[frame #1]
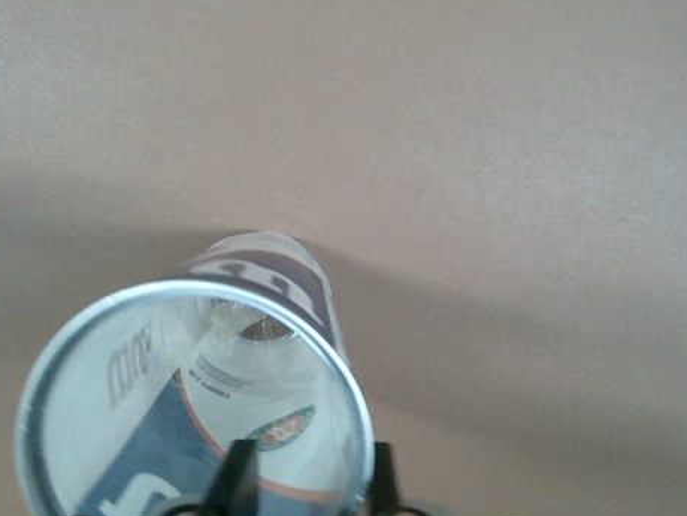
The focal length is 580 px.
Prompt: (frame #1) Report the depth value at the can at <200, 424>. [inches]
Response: 8.1

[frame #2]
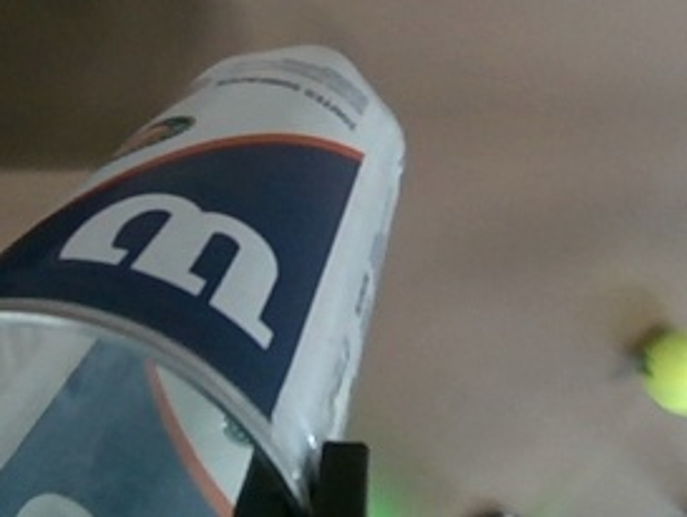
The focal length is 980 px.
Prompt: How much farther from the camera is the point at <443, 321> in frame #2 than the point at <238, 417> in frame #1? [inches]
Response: 14.5

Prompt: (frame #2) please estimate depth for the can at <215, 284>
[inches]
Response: 6.0

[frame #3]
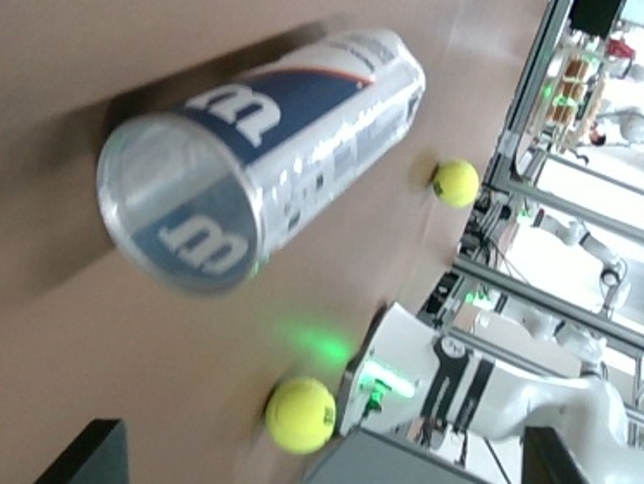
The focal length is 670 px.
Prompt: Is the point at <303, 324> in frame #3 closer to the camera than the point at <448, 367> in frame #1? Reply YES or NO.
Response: NO

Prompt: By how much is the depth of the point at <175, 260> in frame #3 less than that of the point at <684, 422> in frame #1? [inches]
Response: 2.9

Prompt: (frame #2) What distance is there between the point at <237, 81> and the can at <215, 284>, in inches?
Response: 3.5

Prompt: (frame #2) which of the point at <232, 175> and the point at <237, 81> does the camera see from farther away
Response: point at <237, 81>

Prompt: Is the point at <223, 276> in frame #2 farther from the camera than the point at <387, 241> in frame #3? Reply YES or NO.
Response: NO

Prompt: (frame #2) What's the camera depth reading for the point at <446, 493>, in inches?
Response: 31.3

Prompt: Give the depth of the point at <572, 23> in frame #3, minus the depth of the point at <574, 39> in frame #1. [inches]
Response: 65.4

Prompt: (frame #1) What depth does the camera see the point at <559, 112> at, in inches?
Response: 12.9

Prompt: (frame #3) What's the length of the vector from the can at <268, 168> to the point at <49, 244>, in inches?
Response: 3.5

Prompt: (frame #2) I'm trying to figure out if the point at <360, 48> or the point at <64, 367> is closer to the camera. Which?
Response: point at <64, 367>

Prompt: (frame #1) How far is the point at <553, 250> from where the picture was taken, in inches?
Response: 13.3

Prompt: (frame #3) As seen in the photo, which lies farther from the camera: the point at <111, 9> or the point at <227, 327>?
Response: point at <227, 327>

